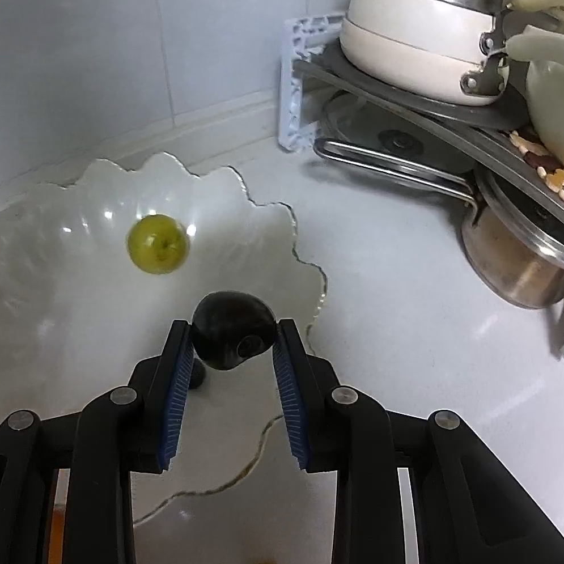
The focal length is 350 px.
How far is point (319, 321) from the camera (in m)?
0.263
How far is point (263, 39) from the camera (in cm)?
36.0
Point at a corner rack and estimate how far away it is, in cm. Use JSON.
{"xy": [474, 143], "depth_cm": 21.0}
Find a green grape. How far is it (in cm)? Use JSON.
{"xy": [158, 244], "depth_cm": 26.5}
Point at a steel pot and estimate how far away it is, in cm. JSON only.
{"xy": [522, 266], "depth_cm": 22.2}
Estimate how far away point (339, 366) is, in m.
0.236
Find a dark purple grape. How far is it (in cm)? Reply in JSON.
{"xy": [233, 328], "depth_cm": 10.9}
